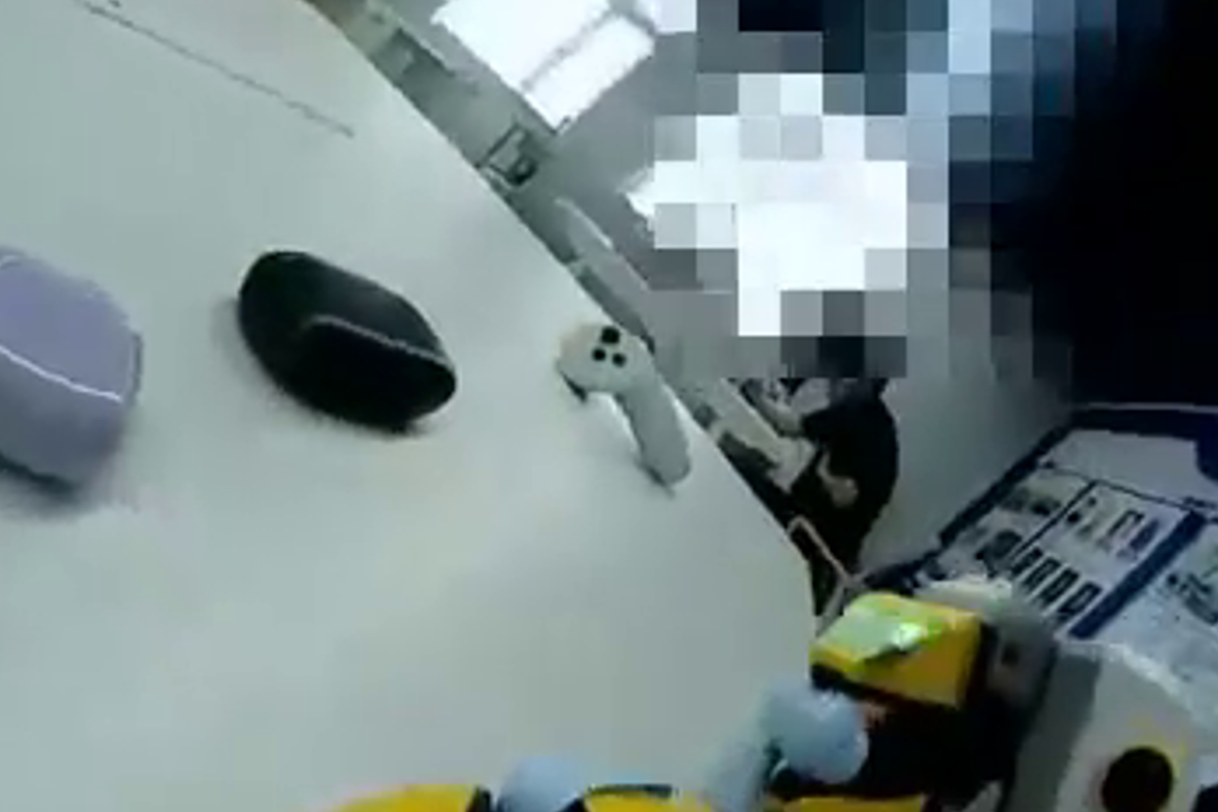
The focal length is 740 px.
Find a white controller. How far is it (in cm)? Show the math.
Location: (603, 358)
Endpoints: (573, 329), (692, 458)
Span in pixels = √((692 − 573)² + (458 − 329)²) = 176 px
Real span ≈ 12.7 cm
Distance = focal length × real span / span in pixels = 740 × 12.7 / 176 = 53.4 cm
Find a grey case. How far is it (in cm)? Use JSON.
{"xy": [22, 358], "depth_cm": 11.2}
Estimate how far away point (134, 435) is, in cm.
15.6
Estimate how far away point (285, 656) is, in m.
0.15
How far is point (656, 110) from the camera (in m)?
4.59
